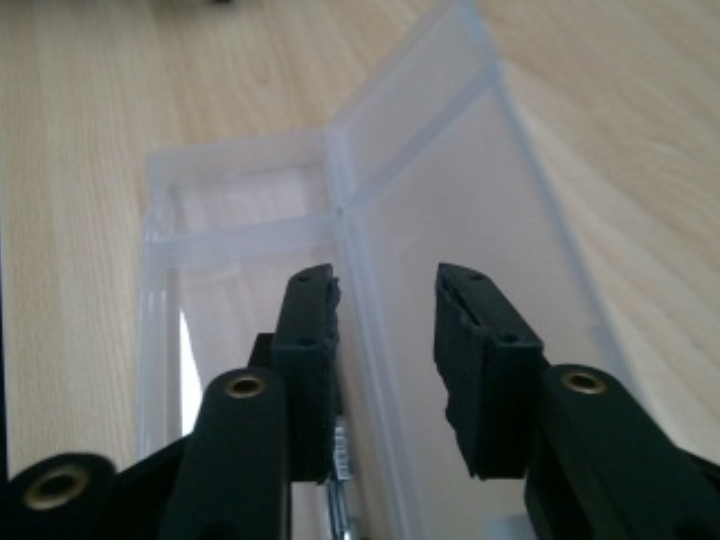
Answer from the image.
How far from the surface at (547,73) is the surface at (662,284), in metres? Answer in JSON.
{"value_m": 0.116}
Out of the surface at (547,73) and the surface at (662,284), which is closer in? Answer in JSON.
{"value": "surface at (662,284)"}
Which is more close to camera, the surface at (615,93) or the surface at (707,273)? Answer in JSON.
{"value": "surface at (707,273)"}
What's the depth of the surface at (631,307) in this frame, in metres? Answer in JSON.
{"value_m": 0.181}
